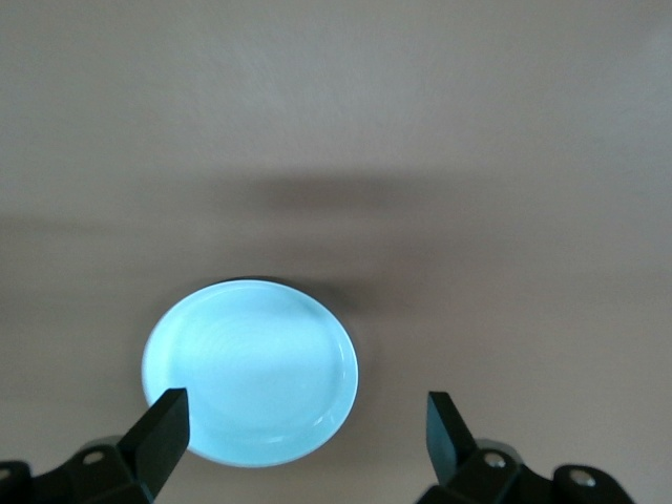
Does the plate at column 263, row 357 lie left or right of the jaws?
Hmm, left.
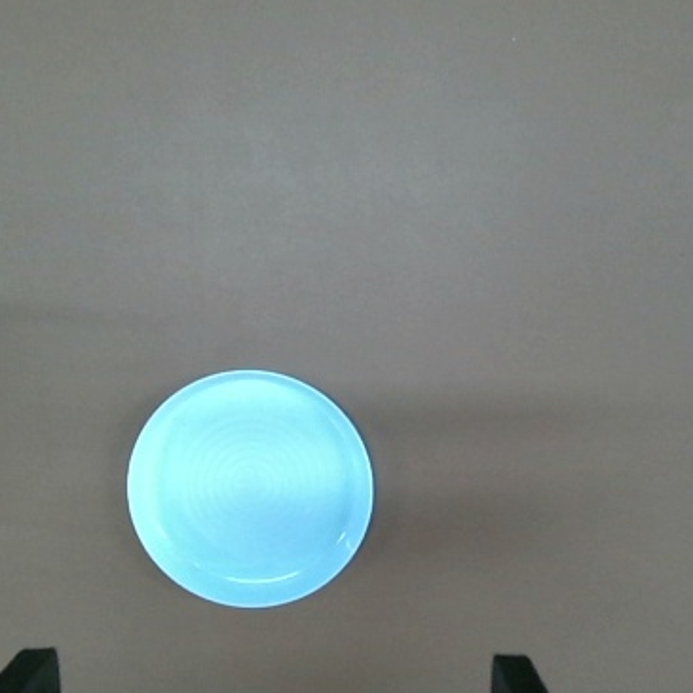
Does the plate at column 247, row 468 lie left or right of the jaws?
Hmm, left.
